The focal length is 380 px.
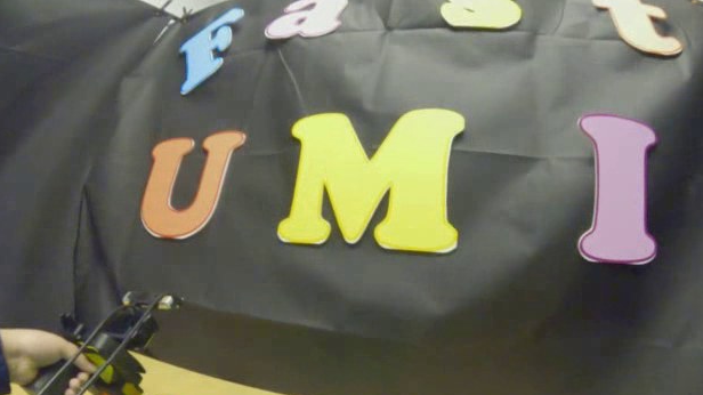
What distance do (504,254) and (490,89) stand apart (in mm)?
385

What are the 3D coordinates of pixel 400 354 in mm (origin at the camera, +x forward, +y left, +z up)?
(583, -81, -309)

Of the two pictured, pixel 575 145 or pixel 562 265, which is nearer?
pixel 562 265

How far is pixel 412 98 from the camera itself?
2.406 ft

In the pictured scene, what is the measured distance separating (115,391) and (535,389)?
68.7 cm

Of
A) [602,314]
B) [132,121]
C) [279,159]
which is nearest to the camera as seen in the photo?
[602,314]

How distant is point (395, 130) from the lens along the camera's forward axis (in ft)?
2.35

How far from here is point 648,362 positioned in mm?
420

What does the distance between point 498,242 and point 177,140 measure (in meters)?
0.83

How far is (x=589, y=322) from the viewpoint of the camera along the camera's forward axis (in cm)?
48.7

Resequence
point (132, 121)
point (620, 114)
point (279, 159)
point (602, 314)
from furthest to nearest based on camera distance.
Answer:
point (132, 121) > point (279, 159) > point (620, 114) > point (602, 314)

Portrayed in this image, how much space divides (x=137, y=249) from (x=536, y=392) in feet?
3.21

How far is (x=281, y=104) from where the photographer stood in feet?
2.75

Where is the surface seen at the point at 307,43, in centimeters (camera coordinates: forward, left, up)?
(87.9, 12.5, 46.2)

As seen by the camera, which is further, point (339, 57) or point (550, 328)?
point (339, 57)

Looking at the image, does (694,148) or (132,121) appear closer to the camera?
(694,148)

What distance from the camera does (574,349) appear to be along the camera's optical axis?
19.15 inches

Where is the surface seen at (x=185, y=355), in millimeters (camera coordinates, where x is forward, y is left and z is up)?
(716, 402, -382)

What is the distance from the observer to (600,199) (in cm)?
52.9

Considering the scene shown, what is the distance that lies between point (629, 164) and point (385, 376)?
2.089ft

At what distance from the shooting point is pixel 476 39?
29.40 inches

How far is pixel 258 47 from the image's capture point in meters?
0.94

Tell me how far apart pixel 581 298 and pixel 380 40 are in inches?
30.15
